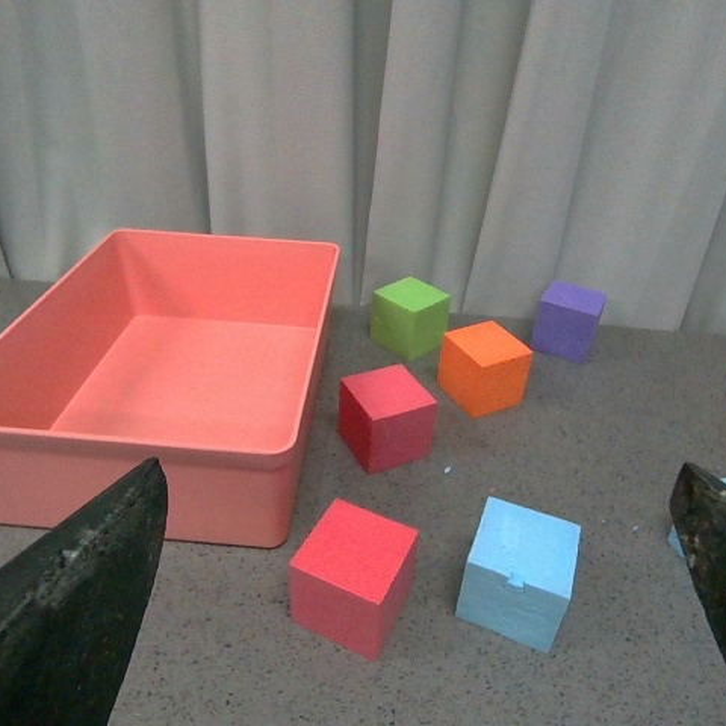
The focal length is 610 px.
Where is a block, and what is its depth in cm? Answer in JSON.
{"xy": [351, 570], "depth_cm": 34.7}
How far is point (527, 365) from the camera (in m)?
0.564
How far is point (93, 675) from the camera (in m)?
0.077
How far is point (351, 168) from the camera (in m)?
0.671
